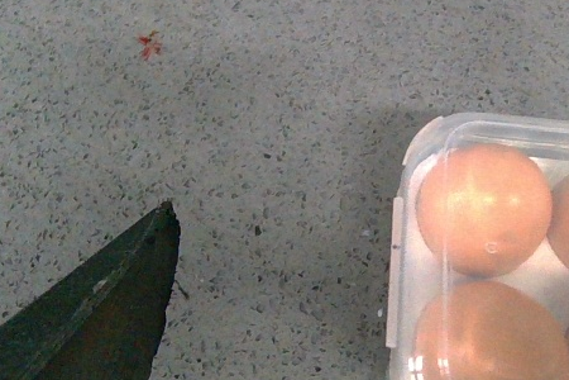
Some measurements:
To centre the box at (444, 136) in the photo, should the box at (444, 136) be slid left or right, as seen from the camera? left
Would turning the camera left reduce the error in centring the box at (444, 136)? no
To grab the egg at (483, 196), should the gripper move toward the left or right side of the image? right
